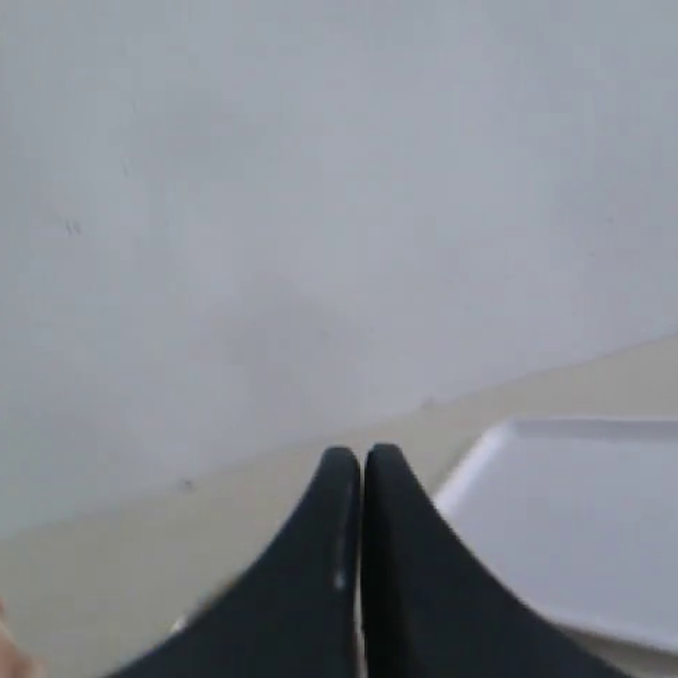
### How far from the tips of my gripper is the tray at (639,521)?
Looks like 39.8 centimeters.

